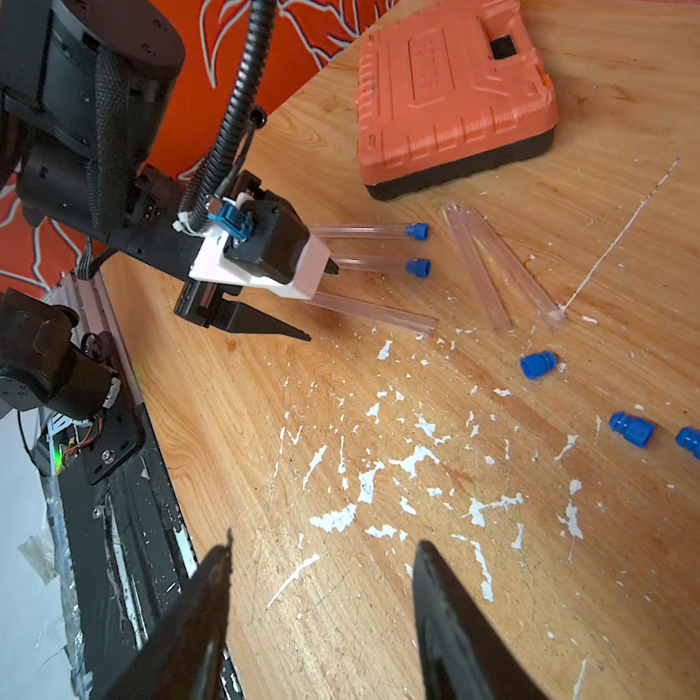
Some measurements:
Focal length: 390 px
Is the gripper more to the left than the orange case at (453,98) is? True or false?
true
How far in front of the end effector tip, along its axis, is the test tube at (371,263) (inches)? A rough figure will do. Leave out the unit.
13
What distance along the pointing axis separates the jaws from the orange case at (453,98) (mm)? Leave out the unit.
401
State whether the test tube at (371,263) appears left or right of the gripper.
right
